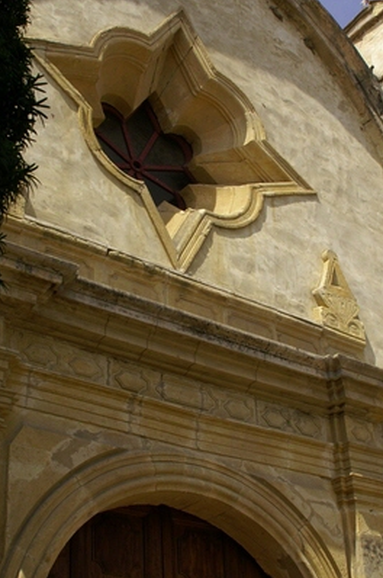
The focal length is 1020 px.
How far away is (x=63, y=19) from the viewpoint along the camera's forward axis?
7.11m

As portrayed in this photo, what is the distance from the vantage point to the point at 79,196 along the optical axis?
6.32 m

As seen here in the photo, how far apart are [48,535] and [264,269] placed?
2730 millimetres

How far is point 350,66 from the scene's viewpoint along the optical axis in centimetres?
899

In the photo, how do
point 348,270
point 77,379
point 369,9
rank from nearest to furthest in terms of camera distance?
point 77,379
point 348,270
point 369,9

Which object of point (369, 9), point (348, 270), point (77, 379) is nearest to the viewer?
point (77, 379)

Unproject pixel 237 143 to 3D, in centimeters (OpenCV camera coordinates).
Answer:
(35, -112, 781)

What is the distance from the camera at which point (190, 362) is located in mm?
6003

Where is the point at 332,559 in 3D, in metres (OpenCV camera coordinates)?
(0.86, 1.65, 6.14)

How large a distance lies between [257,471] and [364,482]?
0.78 meters

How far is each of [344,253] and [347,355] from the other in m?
1.00

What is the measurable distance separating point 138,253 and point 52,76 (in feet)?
4.29

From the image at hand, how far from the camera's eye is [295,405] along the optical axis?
654cm

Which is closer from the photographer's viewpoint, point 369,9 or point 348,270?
point 348,270

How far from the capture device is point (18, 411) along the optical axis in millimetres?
5261

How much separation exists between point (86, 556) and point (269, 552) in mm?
1193

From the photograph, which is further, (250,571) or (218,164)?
(218,164)

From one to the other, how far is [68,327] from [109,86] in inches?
100

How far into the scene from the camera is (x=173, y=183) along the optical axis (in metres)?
7.71

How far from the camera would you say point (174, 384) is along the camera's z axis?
19.7 ft

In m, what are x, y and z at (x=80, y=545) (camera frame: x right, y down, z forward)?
(-0.61, 1.41, 5.58)

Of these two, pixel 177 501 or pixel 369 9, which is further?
pixel 369 9

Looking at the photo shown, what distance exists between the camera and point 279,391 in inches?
253
